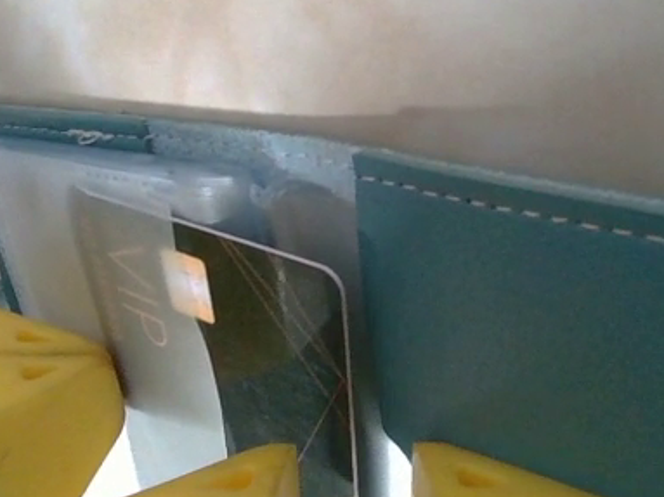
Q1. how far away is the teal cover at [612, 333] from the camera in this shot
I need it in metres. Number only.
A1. 0.064

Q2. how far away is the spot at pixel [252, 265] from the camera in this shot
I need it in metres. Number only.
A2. 0.091

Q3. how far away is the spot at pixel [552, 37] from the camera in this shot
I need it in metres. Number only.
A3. 0.066

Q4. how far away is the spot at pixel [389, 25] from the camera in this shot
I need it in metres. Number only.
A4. 0.076

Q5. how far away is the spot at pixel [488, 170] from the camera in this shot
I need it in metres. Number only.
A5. 0.077

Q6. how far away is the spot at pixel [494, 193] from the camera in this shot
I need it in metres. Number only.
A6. 0.068

